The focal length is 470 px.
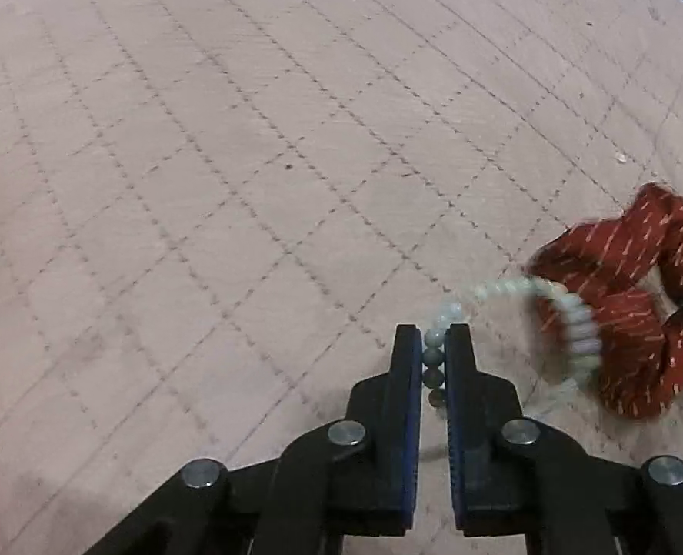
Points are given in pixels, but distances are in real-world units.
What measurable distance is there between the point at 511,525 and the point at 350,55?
220 millimetres

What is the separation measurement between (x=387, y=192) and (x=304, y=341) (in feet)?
0.234

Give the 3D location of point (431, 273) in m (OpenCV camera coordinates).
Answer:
(0.035, -0.001, 0.180)

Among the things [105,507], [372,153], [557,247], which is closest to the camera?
[105,507]

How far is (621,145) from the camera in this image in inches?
8.46

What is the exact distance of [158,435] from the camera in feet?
0.489

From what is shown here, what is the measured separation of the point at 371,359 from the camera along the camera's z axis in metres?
0.166

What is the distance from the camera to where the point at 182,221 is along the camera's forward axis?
0.180 m

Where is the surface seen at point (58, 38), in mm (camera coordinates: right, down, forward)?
(-174, -127, 214)

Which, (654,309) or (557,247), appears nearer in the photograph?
(654,309)

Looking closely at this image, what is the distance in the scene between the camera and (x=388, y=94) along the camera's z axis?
0.700ft

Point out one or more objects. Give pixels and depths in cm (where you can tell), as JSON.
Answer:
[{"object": "red patterned scrunchie", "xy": [638, 293], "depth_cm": 14.8}, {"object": "pale bead bracelet", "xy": [554, 316]}]

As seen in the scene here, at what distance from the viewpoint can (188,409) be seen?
15.4cm

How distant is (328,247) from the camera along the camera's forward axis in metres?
0.181

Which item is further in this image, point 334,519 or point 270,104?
point 270,104

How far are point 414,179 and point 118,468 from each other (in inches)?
6.47

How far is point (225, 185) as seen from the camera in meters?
0.187

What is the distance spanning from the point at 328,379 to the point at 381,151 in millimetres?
101
